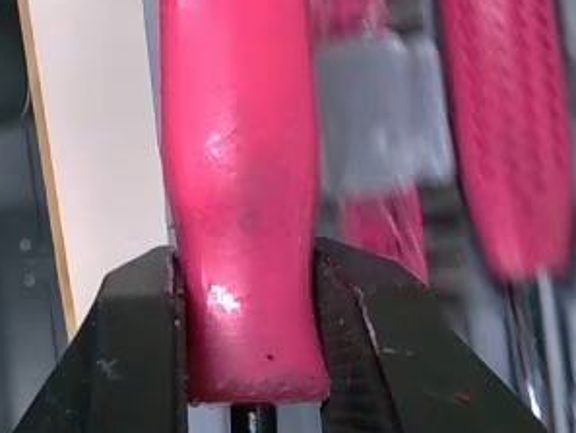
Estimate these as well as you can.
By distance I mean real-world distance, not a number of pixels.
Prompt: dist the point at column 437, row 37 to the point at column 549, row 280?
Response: ~5.4 cm

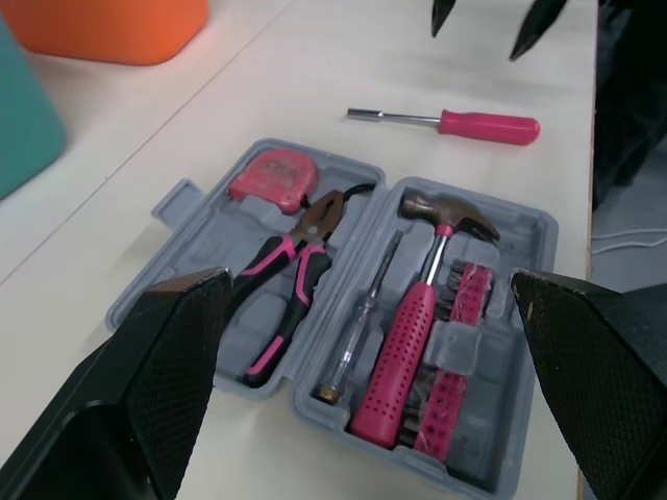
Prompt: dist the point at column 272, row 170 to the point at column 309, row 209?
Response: ~4.9 cm

